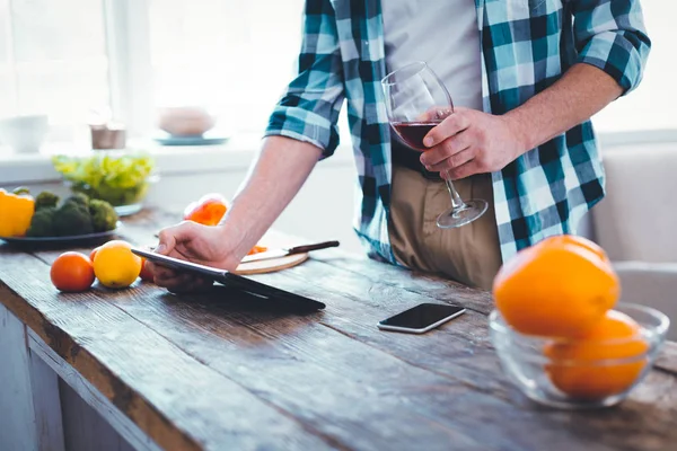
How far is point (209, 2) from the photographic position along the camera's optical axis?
9.26 feet

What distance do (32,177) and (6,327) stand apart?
0.96 metres

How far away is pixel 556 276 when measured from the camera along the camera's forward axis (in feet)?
2.36

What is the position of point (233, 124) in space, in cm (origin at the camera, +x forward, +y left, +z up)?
(298, 38, 36)

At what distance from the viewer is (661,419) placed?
74 centimetres

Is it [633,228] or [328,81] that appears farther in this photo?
[633,228]

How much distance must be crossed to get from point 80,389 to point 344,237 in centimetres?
184

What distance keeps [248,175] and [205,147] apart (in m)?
1.18

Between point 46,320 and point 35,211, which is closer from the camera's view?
point 46,320

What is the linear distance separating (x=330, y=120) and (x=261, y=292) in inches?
20.0

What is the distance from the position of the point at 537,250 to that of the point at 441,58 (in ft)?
2.58

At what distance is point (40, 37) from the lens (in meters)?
2.65

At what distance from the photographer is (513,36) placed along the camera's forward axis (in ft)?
4.56

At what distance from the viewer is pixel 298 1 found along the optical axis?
2.93 meters

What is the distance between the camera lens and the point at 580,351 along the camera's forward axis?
0.73 meters

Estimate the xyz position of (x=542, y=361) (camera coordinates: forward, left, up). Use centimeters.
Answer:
(74, -18, -12)

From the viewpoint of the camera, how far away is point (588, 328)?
727mm

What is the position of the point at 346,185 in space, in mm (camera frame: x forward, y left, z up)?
(2854, -29, 137)

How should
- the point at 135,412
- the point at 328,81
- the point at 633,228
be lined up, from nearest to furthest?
the point at 135,412, the point at 328,81, the point at 633,228

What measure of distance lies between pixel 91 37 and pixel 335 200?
3.16 ft

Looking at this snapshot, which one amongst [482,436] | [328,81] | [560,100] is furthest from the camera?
[328,81]

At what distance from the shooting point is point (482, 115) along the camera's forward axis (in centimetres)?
119
